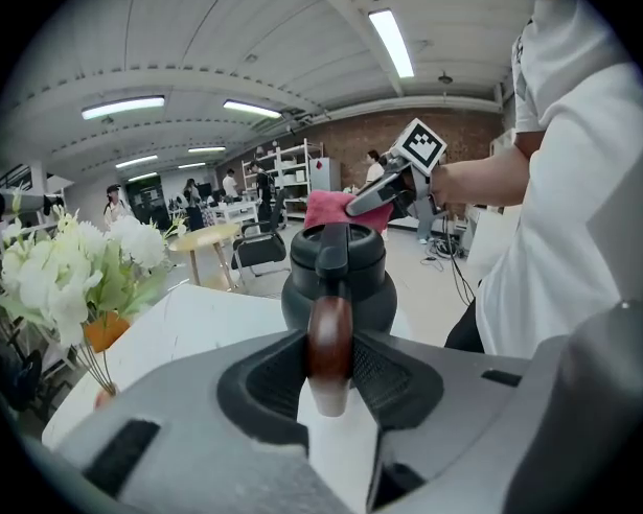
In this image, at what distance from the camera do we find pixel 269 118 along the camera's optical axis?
3.133 meters

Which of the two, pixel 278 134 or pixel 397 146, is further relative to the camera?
pixel 278 134

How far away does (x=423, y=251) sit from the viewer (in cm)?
234.6

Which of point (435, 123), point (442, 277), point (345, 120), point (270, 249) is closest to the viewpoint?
point (270, 249)

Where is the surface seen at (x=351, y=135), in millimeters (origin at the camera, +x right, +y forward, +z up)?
(692, 3076, 2842)

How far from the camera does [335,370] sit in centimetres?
7.6

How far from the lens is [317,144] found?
3580 millimetres

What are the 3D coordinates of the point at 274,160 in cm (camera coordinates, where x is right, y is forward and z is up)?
(-134.4, 394.3, 272.6)

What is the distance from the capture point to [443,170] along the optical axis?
204 mm

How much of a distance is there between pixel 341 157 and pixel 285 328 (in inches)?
160.81

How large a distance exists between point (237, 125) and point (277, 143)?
124.6 centimetres

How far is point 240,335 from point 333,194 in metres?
0.334

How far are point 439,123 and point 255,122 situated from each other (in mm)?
4451

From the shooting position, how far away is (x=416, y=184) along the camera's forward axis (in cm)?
20.0

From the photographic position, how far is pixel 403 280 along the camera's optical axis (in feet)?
5.733

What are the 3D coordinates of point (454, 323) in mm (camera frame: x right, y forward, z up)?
(1199, 1117, -616)

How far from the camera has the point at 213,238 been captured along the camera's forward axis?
104.3cm

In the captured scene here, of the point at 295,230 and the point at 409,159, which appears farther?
the point at 295,230

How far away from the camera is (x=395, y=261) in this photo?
213.4 centimetres

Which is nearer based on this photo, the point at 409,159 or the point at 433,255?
the point at 409,159

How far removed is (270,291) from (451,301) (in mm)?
1930

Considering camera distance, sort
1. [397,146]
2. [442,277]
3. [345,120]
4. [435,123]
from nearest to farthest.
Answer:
[397,146] < [442,277] < [435,123] < [345,120]

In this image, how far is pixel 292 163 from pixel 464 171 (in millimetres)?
4293
